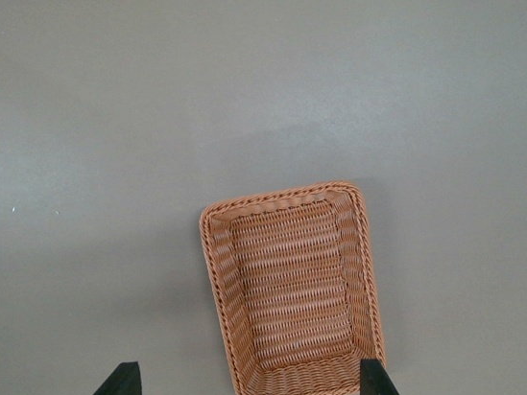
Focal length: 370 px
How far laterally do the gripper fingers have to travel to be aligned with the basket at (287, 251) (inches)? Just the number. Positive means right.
+1.3
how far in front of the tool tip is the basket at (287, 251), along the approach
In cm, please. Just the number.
44.5
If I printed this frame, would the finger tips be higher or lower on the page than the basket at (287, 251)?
lower
